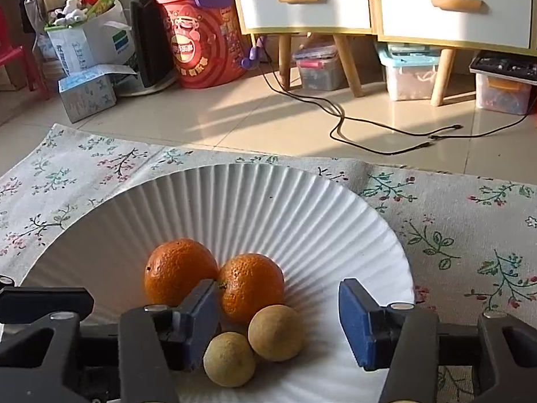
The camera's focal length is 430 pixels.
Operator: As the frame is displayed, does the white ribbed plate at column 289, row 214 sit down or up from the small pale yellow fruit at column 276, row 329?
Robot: up
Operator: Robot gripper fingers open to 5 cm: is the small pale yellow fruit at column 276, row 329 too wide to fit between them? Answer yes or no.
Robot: No.
